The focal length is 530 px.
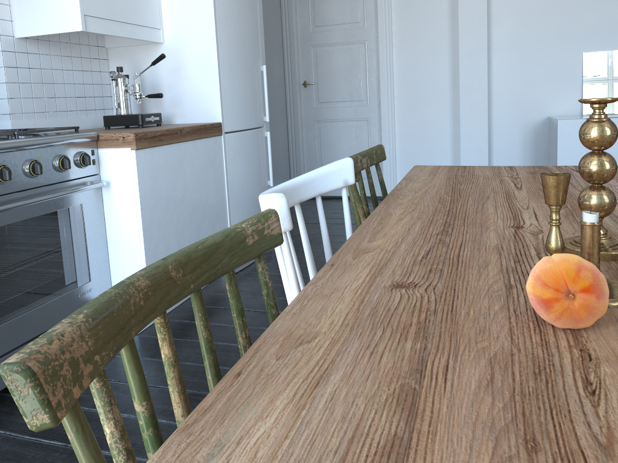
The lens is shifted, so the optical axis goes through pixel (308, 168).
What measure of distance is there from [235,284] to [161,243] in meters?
1.79

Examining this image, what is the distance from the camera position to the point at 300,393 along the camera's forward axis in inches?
18.8

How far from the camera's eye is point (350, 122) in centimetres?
508

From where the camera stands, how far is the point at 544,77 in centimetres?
445

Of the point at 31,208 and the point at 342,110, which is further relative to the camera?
the point at 342,110

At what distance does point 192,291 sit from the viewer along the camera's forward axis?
24.0 inches

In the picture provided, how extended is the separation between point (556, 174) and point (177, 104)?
2483 millimetres

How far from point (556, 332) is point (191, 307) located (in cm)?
224

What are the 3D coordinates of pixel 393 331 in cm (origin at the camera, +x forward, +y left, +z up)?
(60, -9, -18)

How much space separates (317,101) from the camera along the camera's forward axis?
515 cm

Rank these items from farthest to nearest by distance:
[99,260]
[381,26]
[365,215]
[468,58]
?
1. [381,26]
2. [468,58]
3. [99,260]
4. [365,215]

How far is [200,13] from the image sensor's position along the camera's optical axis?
2875 mm

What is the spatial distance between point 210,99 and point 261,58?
0.66 m

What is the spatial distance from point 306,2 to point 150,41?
2.49 metres

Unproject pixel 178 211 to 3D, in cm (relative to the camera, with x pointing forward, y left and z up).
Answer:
(251, 62, -20)

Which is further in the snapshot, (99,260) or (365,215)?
(99,260)

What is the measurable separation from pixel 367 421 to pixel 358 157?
1132 mm

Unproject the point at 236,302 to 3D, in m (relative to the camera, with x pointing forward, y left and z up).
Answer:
(0.68, 0.09, -0.17)

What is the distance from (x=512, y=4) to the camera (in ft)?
14.6

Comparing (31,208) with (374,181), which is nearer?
(31,208)

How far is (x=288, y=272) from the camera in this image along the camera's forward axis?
33.0 inches

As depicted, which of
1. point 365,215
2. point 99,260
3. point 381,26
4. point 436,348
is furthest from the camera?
point 381,26

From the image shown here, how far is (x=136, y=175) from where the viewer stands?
2214 millimetres
